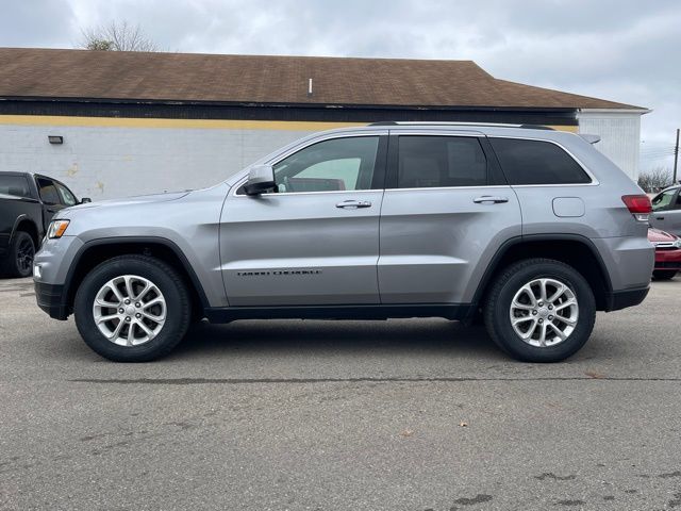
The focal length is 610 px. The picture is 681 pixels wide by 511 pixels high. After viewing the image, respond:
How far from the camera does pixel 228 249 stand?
479 centimetres

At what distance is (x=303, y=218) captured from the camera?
15.8ft

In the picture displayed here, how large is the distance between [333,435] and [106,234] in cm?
253

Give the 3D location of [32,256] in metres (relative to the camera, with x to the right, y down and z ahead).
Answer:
(-5.32, 0.01, 10.55)

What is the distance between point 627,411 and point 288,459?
219cm

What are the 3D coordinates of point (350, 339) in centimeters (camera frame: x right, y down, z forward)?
(10, 79, 579)

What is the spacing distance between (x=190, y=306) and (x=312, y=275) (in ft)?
3.40

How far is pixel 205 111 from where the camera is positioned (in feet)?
58.9

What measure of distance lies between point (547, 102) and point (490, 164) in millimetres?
15050

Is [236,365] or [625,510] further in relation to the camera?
[236,365]

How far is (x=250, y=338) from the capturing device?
583 cm

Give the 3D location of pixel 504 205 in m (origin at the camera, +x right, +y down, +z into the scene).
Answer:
(1.30, -0.39, 4.85)

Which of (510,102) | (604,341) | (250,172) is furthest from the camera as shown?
(510,102)

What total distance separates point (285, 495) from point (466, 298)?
2.55 metres

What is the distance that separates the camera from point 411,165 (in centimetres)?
502

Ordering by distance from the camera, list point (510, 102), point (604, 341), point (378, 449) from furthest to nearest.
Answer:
point (510, 102)
point (604, 341)
point (378, 449)

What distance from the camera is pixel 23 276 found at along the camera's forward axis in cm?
1052

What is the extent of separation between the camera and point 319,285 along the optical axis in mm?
4812

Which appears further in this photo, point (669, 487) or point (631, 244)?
point (631, 244)

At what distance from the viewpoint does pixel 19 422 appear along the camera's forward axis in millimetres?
3637

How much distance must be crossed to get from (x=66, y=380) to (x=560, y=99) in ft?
60.1

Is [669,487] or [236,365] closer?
[669,487]

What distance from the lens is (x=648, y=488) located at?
286cm
